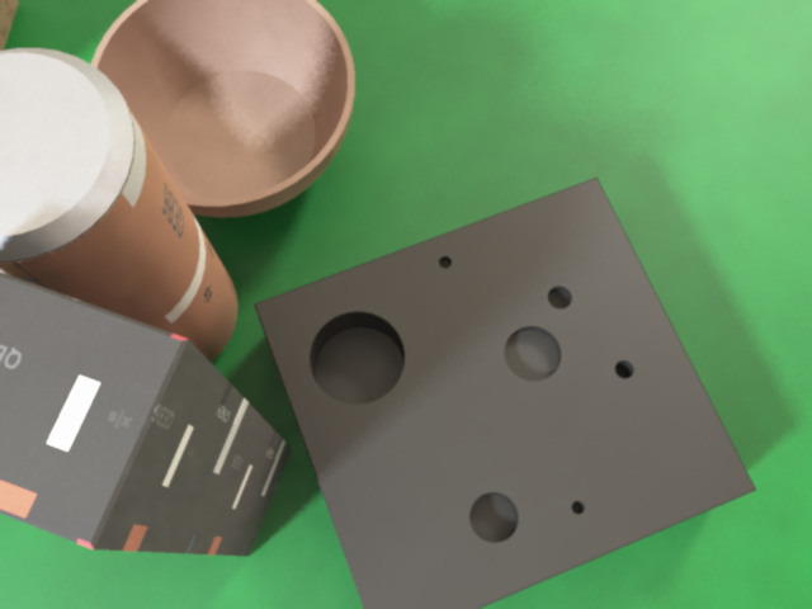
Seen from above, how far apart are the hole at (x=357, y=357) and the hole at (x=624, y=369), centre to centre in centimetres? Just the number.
9

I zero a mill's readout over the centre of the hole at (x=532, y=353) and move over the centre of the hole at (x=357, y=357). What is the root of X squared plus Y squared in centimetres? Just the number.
6

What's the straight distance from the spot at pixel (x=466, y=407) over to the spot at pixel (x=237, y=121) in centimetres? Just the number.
15

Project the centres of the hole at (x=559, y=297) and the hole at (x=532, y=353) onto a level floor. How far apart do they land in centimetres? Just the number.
2

